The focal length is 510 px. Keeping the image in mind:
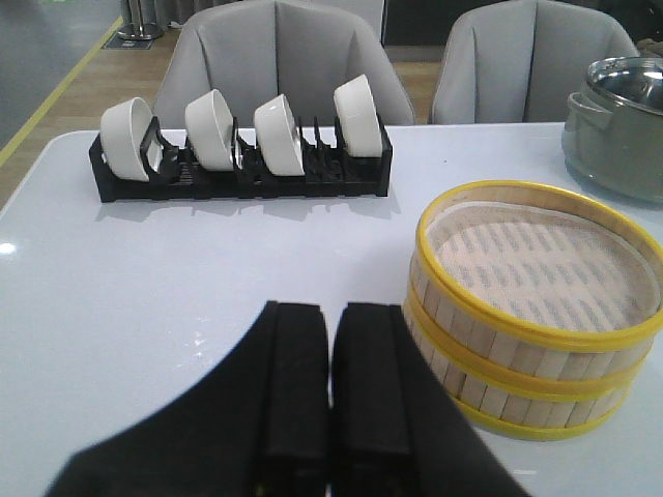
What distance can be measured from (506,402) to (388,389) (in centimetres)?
38.6

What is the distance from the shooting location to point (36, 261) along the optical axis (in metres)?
0.603

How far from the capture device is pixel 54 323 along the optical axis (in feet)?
1.737

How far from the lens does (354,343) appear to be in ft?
0.319

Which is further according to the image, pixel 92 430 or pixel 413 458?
pixel 92 430

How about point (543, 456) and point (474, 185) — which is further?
point (474, 185)

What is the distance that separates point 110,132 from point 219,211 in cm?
17.0

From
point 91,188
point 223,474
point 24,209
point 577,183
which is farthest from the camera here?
point 577,183

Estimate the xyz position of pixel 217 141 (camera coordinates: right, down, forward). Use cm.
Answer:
(-15.4, -11.2, 67.8)

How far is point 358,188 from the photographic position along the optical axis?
732 millimetres

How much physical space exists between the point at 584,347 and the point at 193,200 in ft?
1.725

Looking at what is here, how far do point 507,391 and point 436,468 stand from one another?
38.7 centimetres

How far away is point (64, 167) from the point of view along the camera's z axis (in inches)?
30.32

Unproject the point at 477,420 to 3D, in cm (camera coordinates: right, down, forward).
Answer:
(12.8, 17.3, 45.2)

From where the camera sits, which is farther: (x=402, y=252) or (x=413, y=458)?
(x=402, y=252)

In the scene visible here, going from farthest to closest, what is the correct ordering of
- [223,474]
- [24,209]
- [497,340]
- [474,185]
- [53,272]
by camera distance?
1. [24,209]
2. [53,272]
3. [474,185]
4. [497,340]
5. [223,474]

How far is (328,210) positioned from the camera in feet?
2.326

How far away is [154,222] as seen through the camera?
67.2cm

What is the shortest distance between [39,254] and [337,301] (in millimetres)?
362

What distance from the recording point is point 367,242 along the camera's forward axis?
2.153 feet

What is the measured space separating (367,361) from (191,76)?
3.034ft

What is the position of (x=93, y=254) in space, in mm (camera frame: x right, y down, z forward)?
(-288, 35, 617)

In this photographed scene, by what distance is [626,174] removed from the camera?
2.369ft
